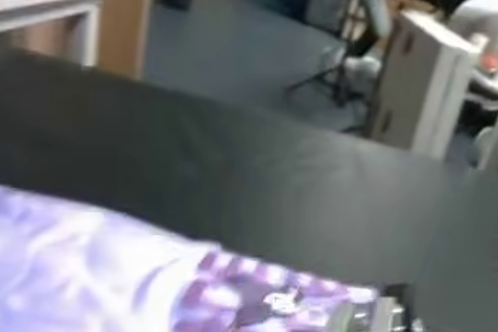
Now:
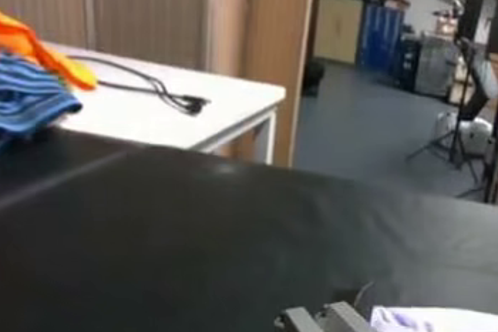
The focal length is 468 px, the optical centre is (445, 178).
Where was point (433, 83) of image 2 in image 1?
[324, 14]
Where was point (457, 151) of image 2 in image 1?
[341, 89]
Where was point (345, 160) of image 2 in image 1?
[212, 84]
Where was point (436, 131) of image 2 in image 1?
[320, 66]
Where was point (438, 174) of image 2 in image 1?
[320, 110]
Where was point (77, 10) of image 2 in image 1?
out of view
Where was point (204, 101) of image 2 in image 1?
out of view
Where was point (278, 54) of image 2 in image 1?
out of view
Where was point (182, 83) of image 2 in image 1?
out of view
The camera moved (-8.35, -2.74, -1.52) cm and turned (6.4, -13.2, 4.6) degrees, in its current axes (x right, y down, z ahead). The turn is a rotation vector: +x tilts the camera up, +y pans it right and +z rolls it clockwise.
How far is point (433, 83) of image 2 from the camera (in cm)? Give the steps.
Match in image 1: (324, 14)
Lens distortion: small
Corrected for the turn = (324, 14) rotated by (-6.4, 13.2, -4.6) degrees = (427, 81)
Parallax in x = 427 − 433 = -6 px, too small to triangulate
Depth by eye ≈ 652.7 cm
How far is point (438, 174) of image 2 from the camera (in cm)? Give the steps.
Match in image 1: (320, 110)
Lens distortion: small
Corrected for the turn = (320, 110) rotated by (-6.4, 13.2, -4.6) degrees = (429, 170)
Parallax in x = 429 − 438 = -9 px, too small to triangulate
Depth by eye ≈ 333.3 cm
